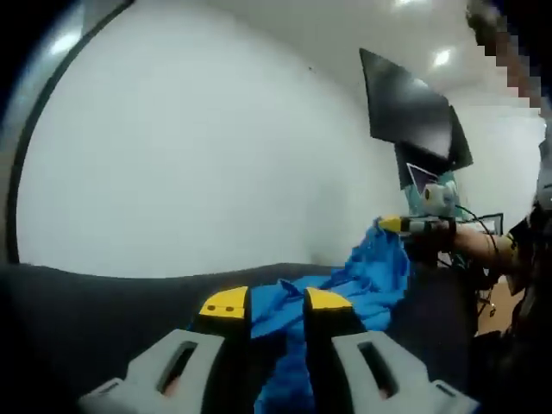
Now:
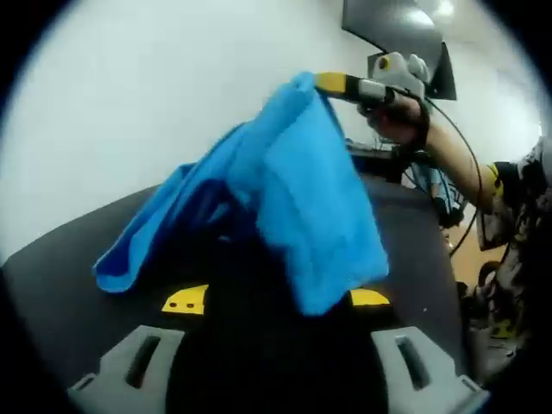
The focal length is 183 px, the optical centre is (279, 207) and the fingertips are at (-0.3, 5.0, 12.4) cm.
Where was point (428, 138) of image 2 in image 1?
[455, 241]
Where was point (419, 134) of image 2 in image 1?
[448, 240]
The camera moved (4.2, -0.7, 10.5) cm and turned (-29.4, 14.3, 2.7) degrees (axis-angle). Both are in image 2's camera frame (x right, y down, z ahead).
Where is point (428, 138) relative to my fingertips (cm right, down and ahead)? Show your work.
In image 1: (455, 241)
Lens distortion: too large to triangulate
Depth ≈ 18.1 cm
Right of the camera ≈ 21.2 cm
Down from the camera ≈ -9.8 cm
Offset = (right, down, depth) - fingertips = (21.2, -9.8, 18.1) - (-0.3, 5.0, 12.4) = (21.5, -14.8, 5.7) cm
Between the fingers? no
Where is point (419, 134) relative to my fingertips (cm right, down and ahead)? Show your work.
In image 1: (448, 240)
Lens distortion: too large to triangulate
Depth ≈ 18.4 cm
Right of the camera ≈ 19.6 cm
Down from the camera ≈ -10.1 cm
Offset = (right, down, depth) - fingertips = (19.6, -10.1, 18.4) - (-0.3, 5.0, 12.4) = (19.9, -15.1, 6.0) cm
Between the fingers? no
